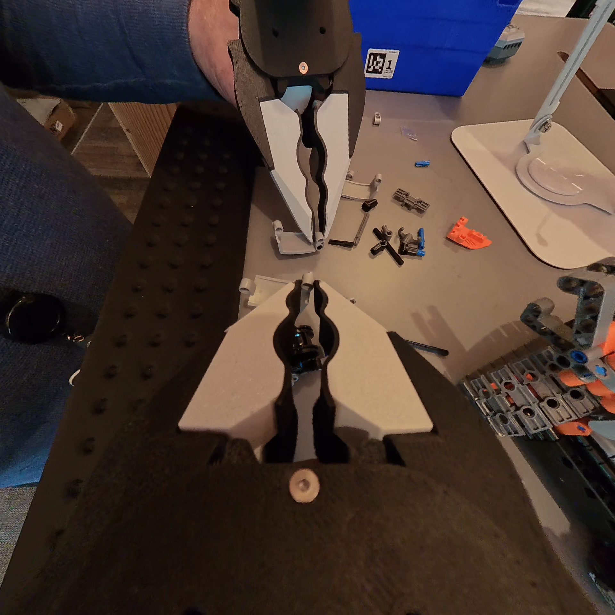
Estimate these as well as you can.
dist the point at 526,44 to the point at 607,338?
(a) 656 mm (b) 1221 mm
(a)
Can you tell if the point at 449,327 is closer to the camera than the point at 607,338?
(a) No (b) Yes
(a)
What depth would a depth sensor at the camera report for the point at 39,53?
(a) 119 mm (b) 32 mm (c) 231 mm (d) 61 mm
(c)
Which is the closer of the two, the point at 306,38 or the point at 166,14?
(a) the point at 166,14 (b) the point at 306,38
(b)
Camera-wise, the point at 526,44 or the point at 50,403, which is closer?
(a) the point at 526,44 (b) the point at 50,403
(b)
